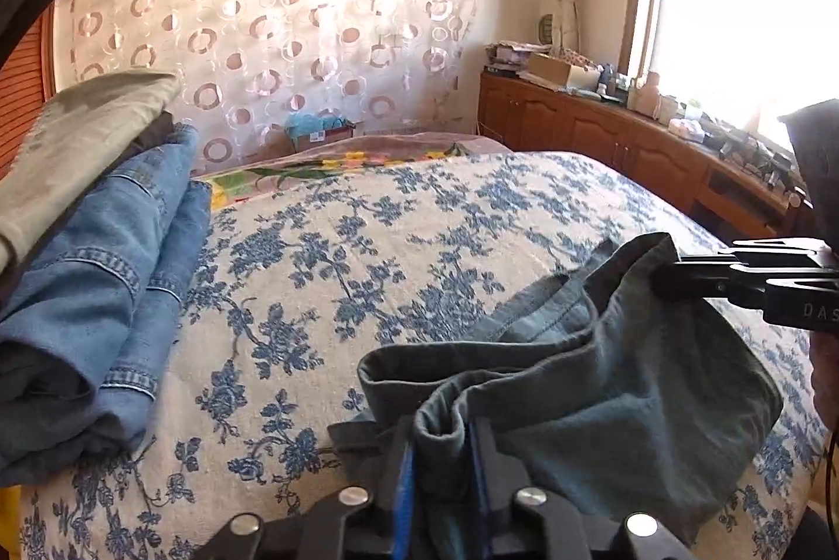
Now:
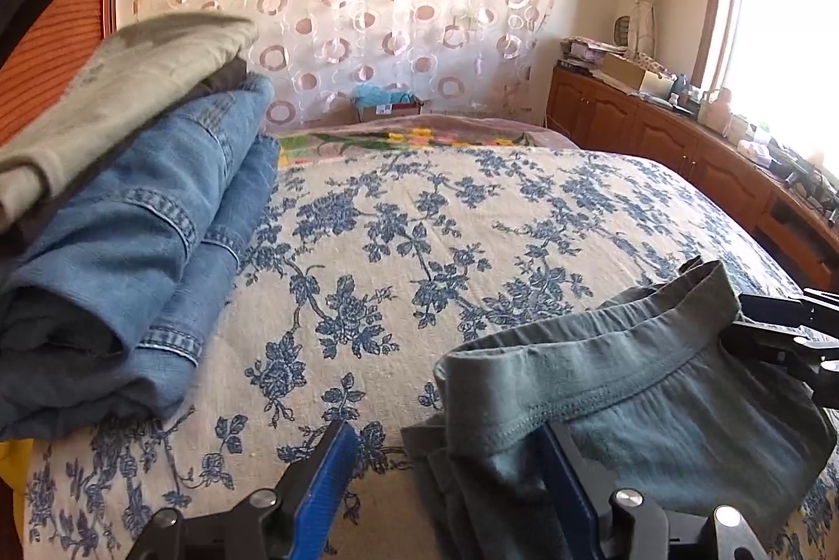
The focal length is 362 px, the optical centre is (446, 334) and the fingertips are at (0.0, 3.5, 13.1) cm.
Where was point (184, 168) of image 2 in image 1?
[124, 225]
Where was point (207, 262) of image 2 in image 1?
[153, 307]
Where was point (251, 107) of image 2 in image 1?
[179, 158]
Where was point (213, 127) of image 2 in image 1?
[146, 183]
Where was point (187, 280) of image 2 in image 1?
[137, 324]
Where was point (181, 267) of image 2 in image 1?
[130, 313]
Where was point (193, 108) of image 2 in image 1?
[127, 168]
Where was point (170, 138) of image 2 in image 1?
[109, 198]
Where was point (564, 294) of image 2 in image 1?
[476, 292]
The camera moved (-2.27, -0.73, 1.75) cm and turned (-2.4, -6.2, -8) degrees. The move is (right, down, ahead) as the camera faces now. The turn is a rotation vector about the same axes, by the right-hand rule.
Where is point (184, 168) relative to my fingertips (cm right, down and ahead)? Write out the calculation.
Match in image 1: (124, 225)
Lens distortion: too large to triangulate
Depth by eye ~ 12.5 cm
Right of the camera ~ -12.6 cm
Down from the camera ~ -7.9 cm
From the fingertips = (right, down, depth) - fingertips = (-12.6, -7.9, 12.5) - (0.0, 3.5, 13.1) = (-12.6, -11.4, -0.6) cm
Is that point where the fingertips would close? no
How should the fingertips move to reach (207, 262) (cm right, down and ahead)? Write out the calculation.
Match in image 1: (153, 307)
Lens distortion: too large to triangulate
Depth by eye ~ 15.9 cm
Right of the camera ~ -12.7 cm
Down from the camera ~ -3.8 cm
From the fingertips = (right, down, depth) - fingertips = (-12.7, -3.8, 15.9) - (0.0, 3.5, 13.1) = (-12.7, -7.3, 2.8) cm
Is that point where the fingertips would close? no
